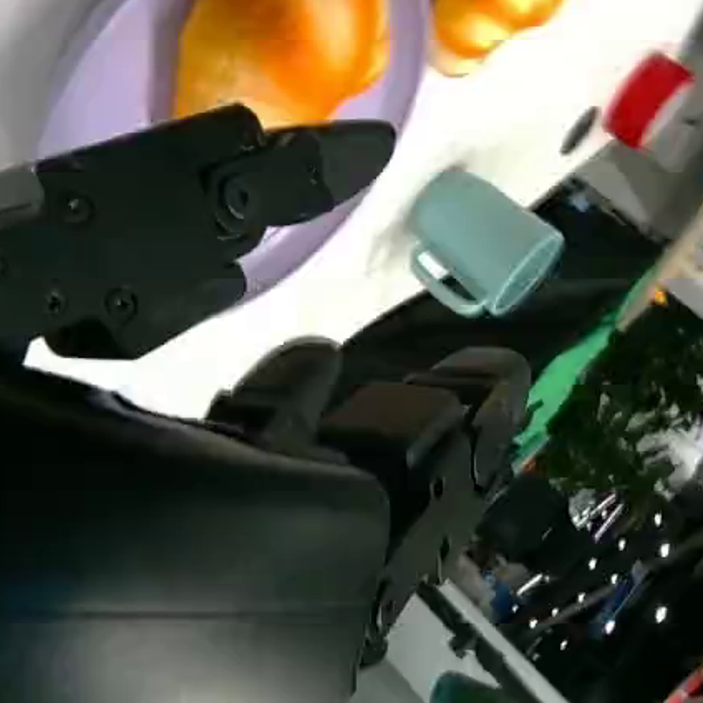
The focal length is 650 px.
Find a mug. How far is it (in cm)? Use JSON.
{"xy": [493, 244], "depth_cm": 46.4}
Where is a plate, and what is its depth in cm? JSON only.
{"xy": [113, 90], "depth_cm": 22.2}
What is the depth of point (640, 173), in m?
2.085
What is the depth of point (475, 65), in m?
0.372
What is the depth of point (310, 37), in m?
0.219
